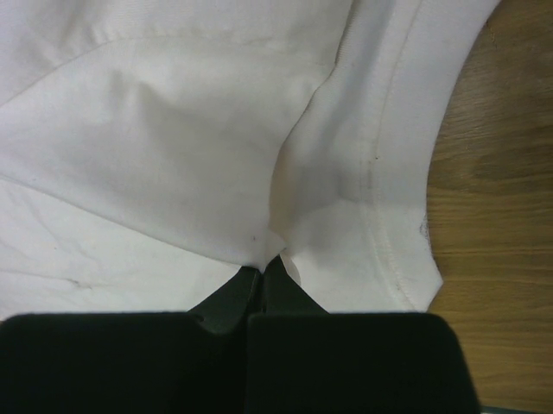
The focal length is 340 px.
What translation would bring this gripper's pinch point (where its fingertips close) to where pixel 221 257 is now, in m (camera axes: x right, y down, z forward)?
(-0.028, 0.009, 0.054)

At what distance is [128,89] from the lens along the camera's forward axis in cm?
15.6

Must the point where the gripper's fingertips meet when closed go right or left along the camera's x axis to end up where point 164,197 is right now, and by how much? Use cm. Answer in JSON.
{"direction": "left", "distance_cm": 5.7}

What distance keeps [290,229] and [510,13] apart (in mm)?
127

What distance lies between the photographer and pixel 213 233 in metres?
0.193

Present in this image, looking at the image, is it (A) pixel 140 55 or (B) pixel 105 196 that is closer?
(A) pixel 140 55

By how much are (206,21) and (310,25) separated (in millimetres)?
42

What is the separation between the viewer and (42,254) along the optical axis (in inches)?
10.62

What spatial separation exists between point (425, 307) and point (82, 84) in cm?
21.5

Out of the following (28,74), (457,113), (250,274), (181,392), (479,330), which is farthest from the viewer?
(479,330)

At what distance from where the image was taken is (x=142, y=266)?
0.242m

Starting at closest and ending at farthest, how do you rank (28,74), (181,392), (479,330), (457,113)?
(181,392) < (457,113) < (28,74) < (479,330)

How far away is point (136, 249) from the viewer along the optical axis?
23.2cm

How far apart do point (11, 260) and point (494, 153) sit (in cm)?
36.2

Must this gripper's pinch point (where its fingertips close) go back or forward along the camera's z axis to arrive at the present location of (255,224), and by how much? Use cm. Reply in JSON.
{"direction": "forward", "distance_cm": 3.5}

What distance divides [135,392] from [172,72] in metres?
0.142

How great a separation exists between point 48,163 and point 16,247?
0.418ft

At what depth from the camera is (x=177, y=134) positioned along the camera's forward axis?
165 mm

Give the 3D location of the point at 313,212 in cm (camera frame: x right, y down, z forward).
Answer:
(1.8, 0.2, 17.5)

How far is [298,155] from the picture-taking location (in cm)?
15.8

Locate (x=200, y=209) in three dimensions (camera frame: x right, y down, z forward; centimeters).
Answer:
(-4.4, 0.0, 18.8)

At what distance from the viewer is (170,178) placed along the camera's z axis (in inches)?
7.10

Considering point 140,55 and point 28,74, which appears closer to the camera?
point 140,55

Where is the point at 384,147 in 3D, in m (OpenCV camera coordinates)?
(0.045, -0.026, 0.144)

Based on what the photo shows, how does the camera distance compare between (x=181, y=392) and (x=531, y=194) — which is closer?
(x=181, y=392)

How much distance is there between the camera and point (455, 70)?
0.120 metres

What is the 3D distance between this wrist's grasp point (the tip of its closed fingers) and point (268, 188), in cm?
3.8
